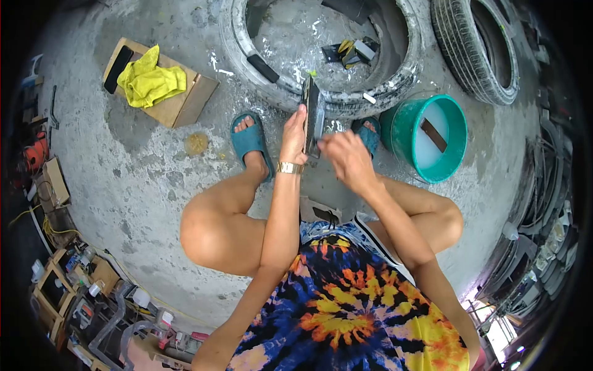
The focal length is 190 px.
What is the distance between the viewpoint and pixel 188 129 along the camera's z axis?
0.613 m

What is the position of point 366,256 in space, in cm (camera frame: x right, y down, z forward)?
(15.9, 16.4, 38.4)

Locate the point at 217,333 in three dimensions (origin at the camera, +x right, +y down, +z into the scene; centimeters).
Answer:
(-11.4, 22.0, 19.4)

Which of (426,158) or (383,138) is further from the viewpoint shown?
(383,138)

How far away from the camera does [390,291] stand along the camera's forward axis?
24.7 cm

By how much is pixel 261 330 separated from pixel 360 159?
327mm

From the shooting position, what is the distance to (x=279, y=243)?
0.360 m

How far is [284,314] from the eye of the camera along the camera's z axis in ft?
0.728

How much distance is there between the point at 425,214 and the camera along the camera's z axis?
397 millimetres

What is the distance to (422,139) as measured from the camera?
517 millimetres

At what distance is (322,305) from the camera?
10.05 inches

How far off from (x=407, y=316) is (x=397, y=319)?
0.052 feet

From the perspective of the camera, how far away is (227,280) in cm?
91.9

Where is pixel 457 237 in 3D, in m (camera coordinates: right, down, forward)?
(0.389, 0.131, 0.317)

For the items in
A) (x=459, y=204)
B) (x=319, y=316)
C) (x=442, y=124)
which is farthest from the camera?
(x=459, y=204)

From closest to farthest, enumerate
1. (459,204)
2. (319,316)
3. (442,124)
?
1. (319,316)
2. (442,124)
3. (459,204)

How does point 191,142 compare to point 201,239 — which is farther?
point 191,142

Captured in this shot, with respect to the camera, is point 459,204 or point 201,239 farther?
point 459,204

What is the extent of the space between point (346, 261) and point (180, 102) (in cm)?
57.6

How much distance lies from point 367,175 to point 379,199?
2.10 inches

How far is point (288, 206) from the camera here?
1.231 ft

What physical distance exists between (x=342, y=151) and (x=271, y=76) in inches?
8.88

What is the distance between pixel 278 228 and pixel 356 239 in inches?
9.30
